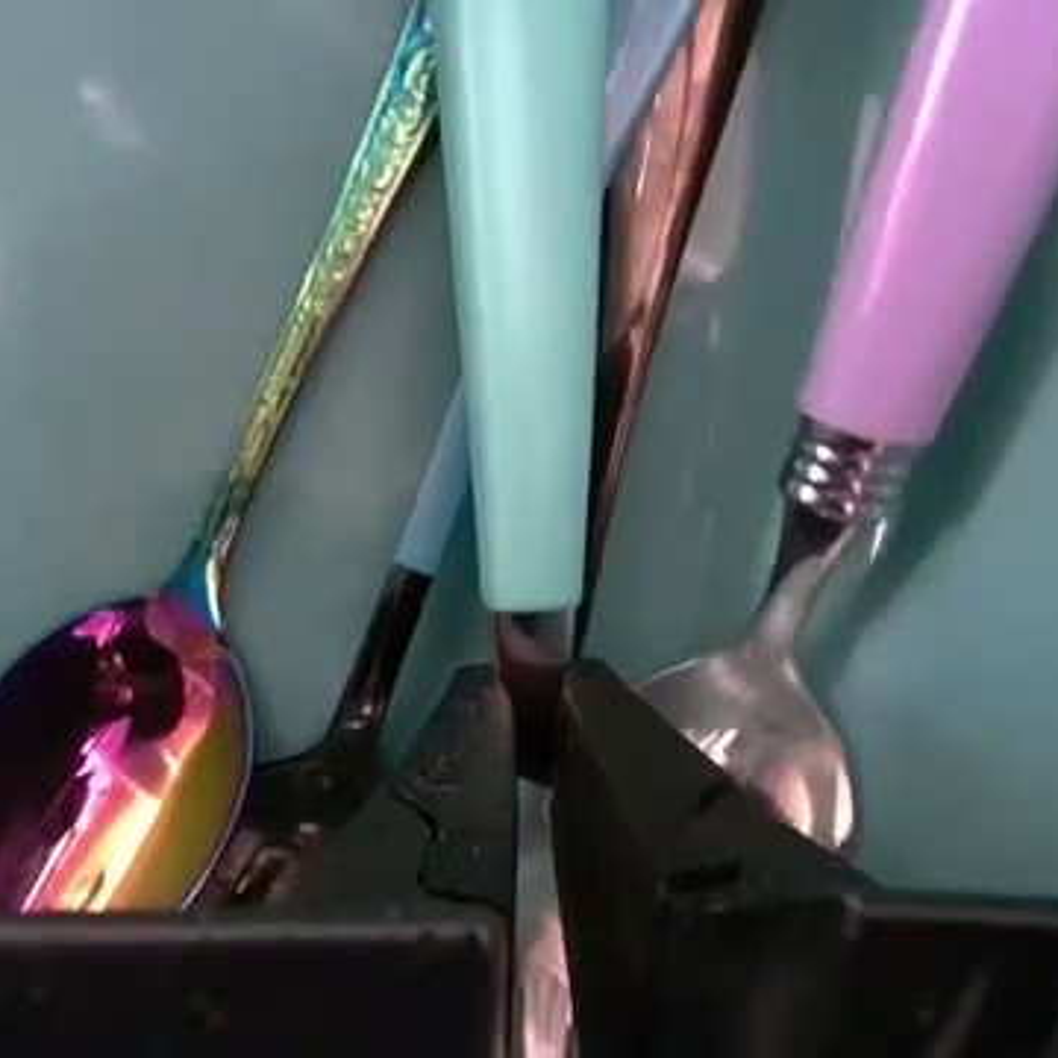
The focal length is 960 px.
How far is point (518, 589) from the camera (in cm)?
10.2
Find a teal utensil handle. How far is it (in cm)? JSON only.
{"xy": [518, 45], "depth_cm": 9.0}
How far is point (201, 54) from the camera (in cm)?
11.1
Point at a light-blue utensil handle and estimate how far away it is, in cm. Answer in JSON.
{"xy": [421, 559], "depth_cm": 11.5}
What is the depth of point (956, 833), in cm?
12.1
